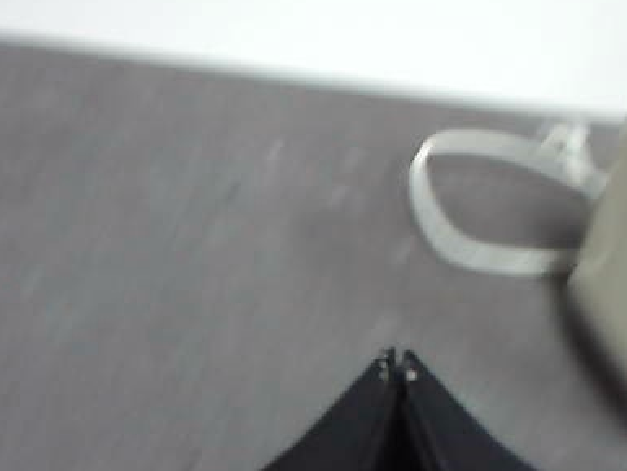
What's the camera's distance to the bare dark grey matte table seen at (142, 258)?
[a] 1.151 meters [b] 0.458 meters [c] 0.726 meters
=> [b]
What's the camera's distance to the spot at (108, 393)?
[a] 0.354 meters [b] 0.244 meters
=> [a]
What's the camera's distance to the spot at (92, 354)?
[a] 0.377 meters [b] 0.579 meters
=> [a]
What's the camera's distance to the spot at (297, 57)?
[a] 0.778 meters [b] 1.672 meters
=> [a]
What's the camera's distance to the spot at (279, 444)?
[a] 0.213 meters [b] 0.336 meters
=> [b]
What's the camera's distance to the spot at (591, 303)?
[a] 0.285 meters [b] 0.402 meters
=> [b]
